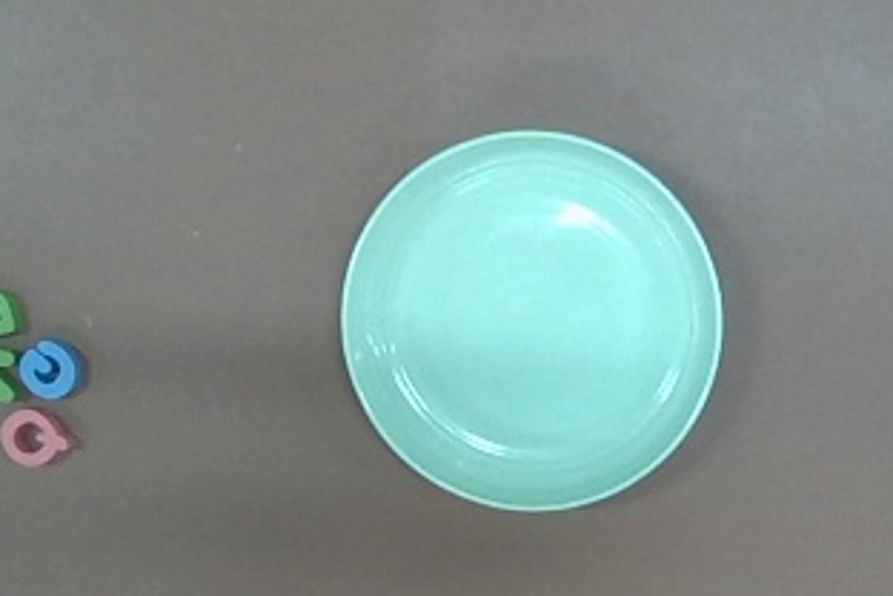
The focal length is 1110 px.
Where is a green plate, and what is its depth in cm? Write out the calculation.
Position in the image: (530, 290)
Opposite edges: (342, 320), (719, 320)
Size in pixels = 719 - 342 = 377 px
Actual size ≈ 19.7 cm
Distance = focal length * actual size / size in pixels = 1110 * 19.7 / 377 = 58.0 cm
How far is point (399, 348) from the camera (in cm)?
59.9
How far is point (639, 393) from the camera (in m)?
0.60
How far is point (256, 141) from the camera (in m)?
0.59
